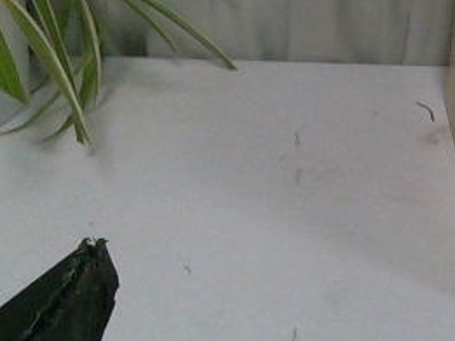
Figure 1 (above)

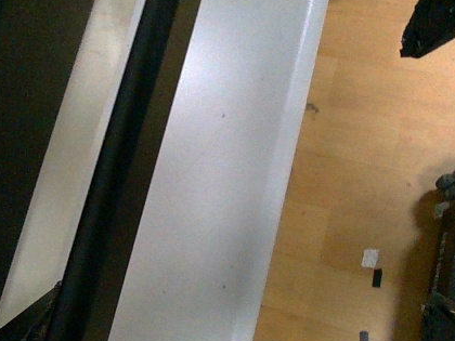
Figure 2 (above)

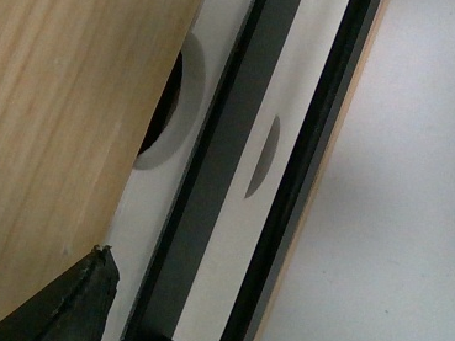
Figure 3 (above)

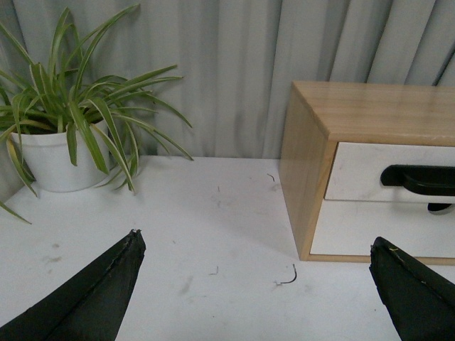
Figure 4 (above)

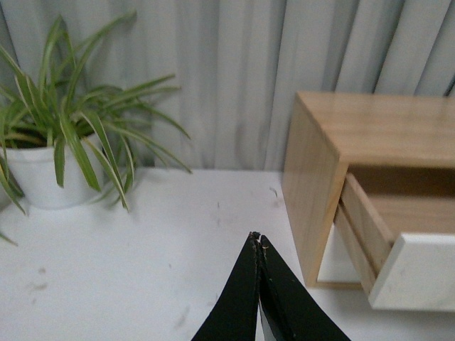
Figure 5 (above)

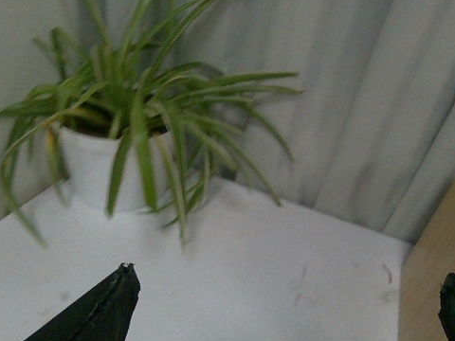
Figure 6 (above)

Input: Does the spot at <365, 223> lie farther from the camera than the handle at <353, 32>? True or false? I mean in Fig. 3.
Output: True
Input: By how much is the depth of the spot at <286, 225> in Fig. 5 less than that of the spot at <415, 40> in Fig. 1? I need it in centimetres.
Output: 15.0
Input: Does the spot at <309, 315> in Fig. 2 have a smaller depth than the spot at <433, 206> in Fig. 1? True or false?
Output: False
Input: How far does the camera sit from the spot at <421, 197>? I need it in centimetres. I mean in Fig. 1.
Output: 52.3
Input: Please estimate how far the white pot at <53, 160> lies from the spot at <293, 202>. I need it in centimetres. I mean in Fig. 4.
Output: 43.3
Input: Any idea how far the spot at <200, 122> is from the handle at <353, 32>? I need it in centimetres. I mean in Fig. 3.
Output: 5.7
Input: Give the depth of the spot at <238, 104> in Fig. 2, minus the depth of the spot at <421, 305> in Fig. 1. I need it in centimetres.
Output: -17.5
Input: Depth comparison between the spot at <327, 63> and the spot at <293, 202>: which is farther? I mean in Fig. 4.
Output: spot at <327, 63>
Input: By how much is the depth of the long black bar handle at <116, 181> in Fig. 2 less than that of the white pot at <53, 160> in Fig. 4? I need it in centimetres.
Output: 42.7
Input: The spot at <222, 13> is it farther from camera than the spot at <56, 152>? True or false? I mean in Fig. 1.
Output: True
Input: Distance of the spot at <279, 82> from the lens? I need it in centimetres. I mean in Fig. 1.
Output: 67.0
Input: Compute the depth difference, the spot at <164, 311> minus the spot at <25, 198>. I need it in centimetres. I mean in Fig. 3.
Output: 3.6
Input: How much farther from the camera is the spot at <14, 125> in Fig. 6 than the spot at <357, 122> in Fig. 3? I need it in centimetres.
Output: 17.2
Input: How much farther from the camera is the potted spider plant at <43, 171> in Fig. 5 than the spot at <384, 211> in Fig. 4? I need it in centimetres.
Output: 9.7
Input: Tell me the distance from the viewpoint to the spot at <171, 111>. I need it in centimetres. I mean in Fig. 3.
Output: 14.4
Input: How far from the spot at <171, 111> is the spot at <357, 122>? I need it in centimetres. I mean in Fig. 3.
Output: 19.2
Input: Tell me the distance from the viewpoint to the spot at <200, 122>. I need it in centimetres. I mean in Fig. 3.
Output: 14.9
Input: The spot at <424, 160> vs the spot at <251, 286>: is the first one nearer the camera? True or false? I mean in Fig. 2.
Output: False
